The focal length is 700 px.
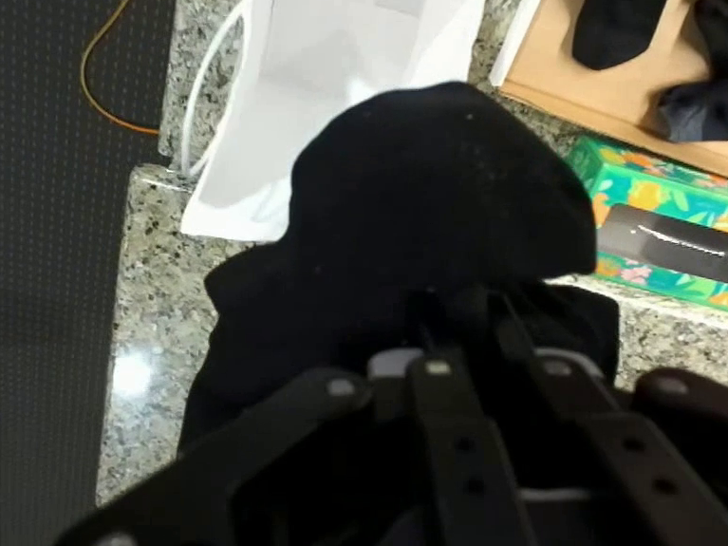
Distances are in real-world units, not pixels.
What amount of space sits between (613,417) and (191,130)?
27.14 inches

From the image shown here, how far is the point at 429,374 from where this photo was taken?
0.410ft

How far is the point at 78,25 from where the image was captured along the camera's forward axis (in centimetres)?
147.8

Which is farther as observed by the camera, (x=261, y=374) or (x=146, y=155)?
(x=146, y=155)

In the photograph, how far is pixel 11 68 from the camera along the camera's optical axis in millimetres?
1522

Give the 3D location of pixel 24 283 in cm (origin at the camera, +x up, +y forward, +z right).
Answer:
(-2.8, 182.0, -90.6)

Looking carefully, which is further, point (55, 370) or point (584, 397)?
point (55, 370)

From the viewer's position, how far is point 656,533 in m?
0.082

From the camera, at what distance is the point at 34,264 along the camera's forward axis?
1.788m

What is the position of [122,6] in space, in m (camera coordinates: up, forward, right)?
(0.566, 1.460, -0.512)

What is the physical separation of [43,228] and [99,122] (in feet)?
1.114

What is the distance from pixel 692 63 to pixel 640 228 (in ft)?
0.567

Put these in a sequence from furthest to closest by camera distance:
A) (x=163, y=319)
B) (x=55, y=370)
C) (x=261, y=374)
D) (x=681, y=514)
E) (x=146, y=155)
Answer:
(x=55, y=370)
(x=146, y=155)
(x=163, y=319)
(x=261, y=374)
(x=681, y=514)

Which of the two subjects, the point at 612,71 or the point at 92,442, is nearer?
the point at 612,71

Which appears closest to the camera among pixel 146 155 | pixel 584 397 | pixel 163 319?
pixel 584 397

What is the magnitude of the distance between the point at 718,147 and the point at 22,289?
168.9cm

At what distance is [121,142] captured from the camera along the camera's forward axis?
1.619m

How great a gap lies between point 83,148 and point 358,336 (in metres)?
1.641

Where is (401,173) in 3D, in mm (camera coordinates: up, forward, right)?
(23, 159, 9)

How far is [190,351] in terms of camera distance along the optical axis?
2.471ft

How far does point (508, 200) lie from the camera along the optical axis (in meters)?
0.161

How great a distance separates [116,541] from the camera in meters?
0.085

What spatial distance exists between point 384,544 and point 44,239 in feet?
6.097
